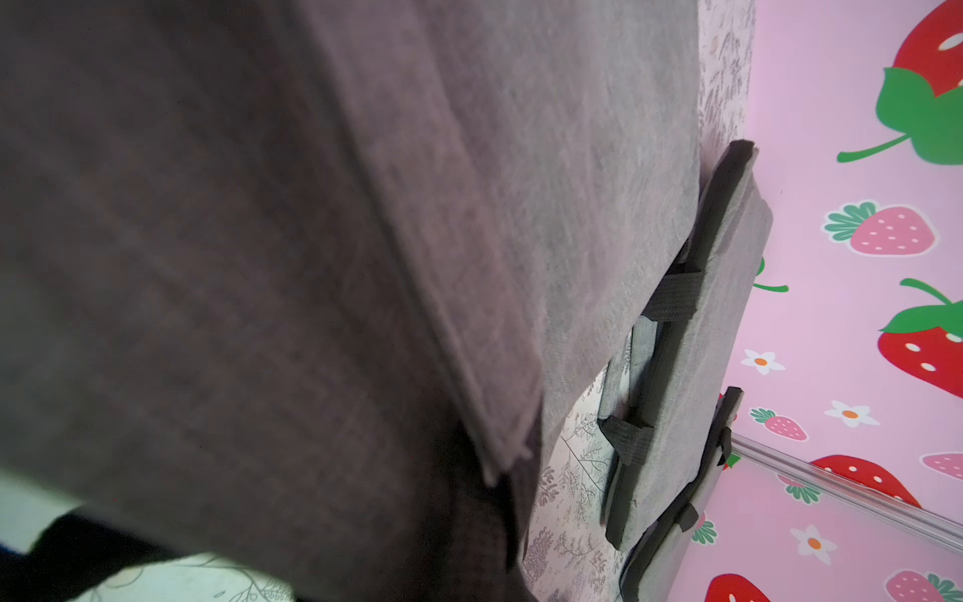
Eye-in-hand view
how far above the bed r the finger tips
roughly 61 mm
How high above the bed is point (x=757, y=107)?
roughly 0 mm
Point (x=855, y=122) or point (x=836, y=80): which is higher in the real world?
point (x=855, y=122)
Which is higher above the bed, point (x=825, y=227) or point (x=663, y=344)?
point (x=825, y=227)
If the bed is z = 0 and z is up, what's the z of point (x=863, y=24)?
roughly 73 mm
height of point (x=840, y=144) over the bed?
roughly 79 mm
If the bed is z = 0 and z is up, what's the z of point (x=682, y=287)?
roughly 28 mm
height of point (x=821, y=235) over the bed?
roughly 82 mm
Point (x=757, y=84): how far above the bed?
roughly 0 mm
